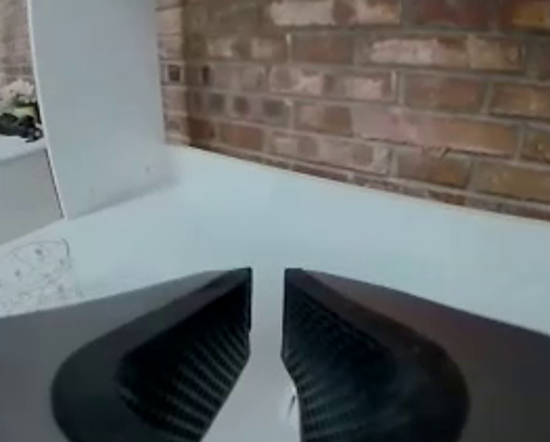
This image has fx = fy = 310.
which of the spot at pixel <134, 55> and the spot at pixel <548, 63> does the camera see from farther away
The spot at pixel <134, 55>
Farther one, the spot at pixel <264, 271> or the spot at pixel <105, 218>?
The spot at pixel <105, 218>
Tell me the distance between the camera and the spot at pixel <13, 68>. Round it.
124 centimeters
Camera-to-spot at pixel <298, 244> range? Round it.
51 centimeters
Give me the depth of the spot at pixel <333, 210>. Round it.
49 centimeters
